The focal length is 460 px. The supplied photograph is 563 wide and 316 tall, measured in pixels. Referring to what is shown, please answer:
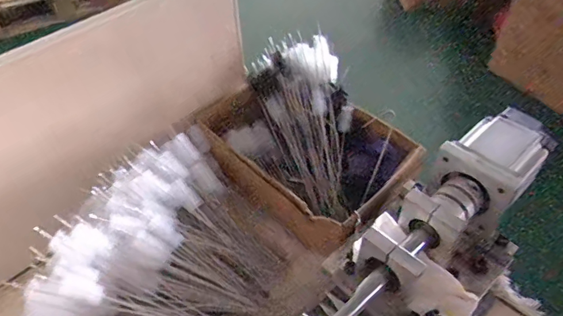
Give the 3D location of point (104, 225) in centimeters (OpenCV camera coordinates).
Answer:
(-18.3, 7.0, 46.8)

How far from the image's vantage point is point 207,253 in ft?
1.784

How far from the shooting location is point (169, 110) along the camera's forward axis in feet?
2.275

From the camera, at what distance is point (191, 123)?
671mm

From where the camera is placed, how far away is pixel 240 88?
0.699m

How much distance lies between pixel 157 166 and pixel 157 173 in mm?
15

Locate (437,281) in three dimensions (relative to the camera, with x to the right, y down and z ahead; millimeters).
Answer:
(159, 126, 463)

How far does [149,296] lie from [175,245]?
5.9cm

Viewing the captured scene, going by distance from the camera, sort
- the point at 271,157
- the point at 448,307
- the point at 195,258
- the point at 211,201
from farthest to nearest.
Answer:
the point at 271,157 > the point at 211,201 > the point at 195,258 > the point at 448,307

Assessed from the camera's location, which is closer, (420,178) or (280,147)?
(420,178)

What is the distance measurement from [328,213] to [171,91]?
29.4cm

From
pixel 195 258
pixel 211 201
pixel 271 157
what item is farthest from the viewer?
pixel 271 157

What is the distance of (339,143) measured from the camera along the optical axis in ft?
2.180

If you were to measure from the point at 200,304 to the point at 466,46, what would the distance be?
0.644 metres

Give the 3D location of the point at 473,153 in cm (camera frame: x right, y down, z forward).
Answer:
(19.9, -0.4, 48.2)

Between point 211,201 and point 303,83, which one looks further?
point 303,83

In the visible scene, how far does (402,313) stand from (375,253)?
0.265ft

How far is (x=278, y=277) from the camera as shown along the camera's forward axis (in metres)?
0.576

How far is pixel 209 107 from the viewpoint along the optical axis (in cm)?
68.9

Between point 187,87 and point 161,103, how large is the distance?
45mm

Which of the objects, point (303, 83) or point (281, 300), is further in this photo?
point (303, 83)

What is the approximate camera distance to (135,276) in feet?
1.556

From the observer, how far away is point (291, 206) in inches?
22.81
